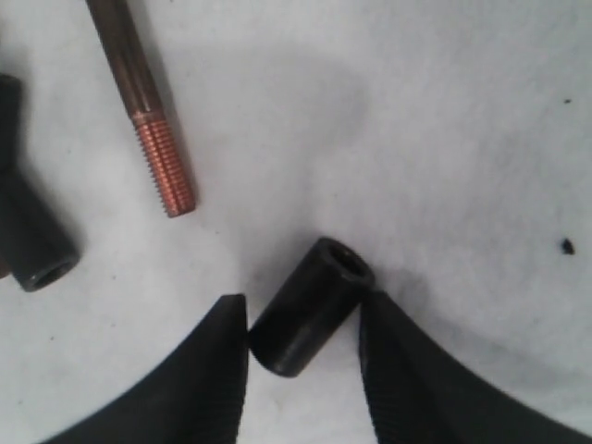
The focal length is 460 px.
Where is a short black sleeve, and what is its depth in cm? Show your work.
Location: (315, 294)
Edge pixels: (259, 362), (355, 253)
Apparent size = √((355 - 259)² + (362 - 253)²) = 145 px
Actual size ≈ 3.7 cm
Distance from the camera = focal length × actual size / apparent size = 460 × 3.7 / 145 = 11.7 cm
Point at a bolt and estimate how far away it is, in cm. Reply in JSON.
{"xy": [159, 166], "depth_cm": 12.4}
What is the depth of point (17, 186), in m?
0.14
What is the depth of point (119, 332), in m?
0.15
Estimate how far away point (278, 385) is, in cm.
13.7
